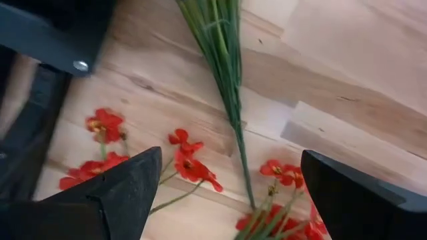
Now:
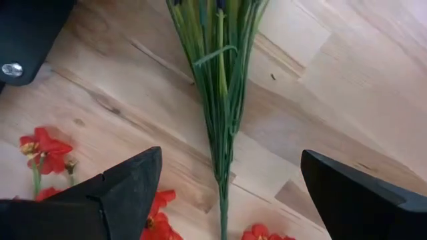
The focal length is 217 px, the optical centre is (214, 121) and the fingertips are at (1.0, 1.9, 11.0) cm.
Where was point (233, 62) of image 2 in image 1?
[228, 31]
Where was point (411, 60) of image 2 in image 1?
[367, 8]
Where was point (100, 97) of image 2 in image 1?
[136, 79]
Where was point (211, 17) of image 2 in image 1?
[207, 2]
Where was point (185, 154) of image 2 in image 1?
[206, 112]
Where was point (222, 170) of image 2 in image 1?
[235, 118]
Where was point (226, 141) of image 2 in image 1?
[234, 93]
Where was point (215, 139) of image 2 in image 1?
[225, 93]
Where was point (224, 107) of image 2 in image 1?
[227, 65]
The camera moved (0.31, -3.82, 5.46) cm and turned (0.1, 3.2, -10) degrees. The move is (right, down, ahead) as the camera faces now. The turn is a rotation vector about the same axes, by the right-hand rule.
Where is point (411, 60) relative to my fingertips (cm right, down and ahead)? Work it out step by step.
In image 1: (367, 8)
Lens distortion: small
Corrected for the turn = (367, 8) rotated by (-0.1, -3.2, 10) degrees = (366, 39)
Parallax in x = 366 - 411 = -45 px
Pixels from centre = 366 - 214 = 152 px
Depth = (focal length × move right - pixels from centre × move ahead) / parallax = (217 × 0.31 - 152 × 5.46) / (-45) = (67.27 - 829.92) / (-45) = -762.65 / (-45) = 16.9 cm
Right of the camera ≈ 15.5 cm
Down from the camera ≈ -4.9 cm
From the fingertips = (right, down, depth) - fingertips = (15.5, -4.9, 16.9) - (1.0, 1.9, 11.0) = (14.5, -6.8, 5.9) cm
If I closed now, would that point be between the fingertips? no
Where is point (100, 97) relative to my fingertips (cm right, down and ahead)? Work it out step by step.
In image 1: (136, 79)
Lens distortion: small
Corrected for the turn = (136, 79) rotated by (-0.1, -3.2, 10) degrees = (131, 64)
Parallax in y = 64 - 97 = -33 px
Pixels from centre = 64 - 121 = -57 px
Depth = (focal length × move down - pixels from centre × move ahead) / parallax = (217 × (-3.82) - (-57) × 5.46) / (-33) = (-828.94 - (-311.22)) / (-33) = -517.72 / (-33) = 15.7 cm
Right of the camera ≈ -8.4 cm
Down from the camera ≈ -1.8 cm
From the fingertips = (right, down, depth) - fingertips = (-8.4, -1.8, 15.7) - (1.0, 1.9, 11.0) = (-9.4, -3.7, 4.7) cm
If I closed now, would that point be between the fingertips? no
